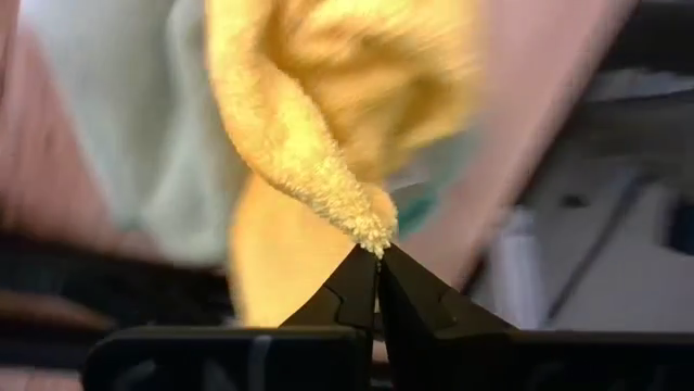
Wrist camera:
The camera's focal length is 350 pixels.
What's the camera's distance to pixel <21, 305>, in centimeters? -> 18.8 centimeters
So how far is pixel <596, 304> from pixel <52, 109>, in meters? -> 0.476 meters
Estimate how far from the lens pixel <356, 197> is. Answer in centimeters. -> 10.5 centimeters
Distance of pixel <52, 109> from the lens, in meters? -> 0.169 meters
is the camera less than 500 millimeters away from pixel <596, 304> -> Yes
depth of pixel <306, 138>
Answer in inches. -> 4.5 inches
